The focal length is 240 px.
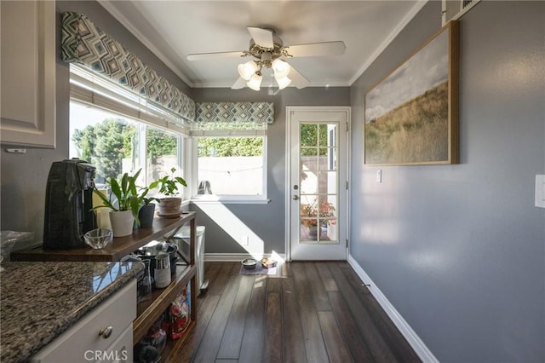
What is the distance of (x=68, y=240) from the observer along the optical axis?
101 centimetres

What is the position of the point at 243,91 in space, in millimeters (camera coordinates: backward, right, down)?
(-3043, -380, -1161)

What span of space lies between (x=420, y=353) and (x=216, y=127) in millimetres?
2945

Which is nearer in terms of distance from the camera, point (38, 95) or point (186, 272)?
point (38, 95)

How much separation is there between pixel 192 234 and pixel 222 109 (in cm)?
171

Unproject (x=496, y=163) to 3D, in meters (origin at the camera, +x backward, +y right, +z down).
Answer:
(-1.04, 0.98, -0.08)

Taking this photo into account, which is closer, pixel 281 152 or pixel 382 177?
pixel 382 177

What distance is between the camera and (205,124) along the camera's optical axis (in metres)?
3.07

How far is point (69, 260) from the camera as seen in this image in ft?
3.16

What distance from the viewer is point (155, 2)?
1.60 m

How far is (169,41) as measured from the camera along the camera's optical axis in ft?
6.81

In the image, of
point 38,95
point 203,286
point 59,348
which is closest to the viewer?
point 59,348

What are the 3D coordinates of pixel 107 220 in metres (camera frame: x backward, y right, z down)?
(-1.21, -0.85, 0.20)

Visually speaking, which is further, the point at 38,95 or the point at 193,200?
the point at 193,200

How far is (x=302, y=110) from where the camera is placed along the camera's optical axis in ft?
9.99

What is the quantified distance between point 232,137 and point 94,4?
184 cm

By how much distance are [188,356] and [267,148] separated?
7.40 feet

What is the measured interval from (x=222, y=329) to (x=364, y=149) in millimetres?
2123

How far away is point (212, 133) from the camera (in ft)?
10.3

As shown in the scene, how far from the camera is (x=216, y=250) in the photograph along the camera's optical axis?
3.12 meters

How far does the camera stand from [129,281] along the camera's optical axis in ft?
2.83

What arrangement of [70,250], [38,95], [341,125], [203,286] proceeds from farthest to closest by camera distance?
[341,125]
[203,286]
[70,250]
[38,95]

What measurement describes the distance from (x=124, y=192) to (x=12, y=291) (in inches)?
24.6
